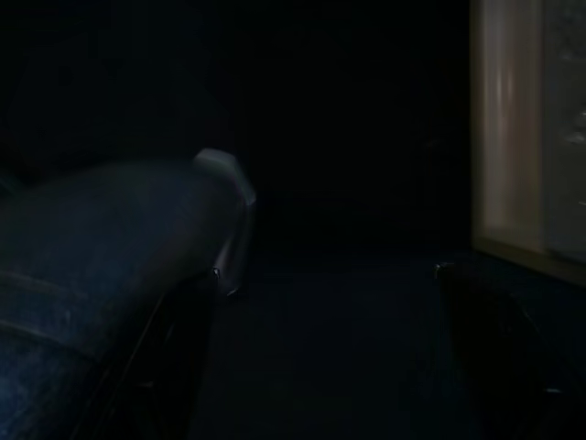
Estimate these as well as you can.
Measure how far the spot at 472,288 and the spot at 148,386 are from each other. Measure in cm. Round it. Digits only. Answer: 8
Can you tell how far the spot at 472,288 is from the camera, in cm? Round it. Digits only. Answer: 9
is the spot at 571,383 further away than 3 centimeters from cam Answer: Yes
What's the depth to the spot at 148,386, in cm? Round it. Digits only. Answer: 7
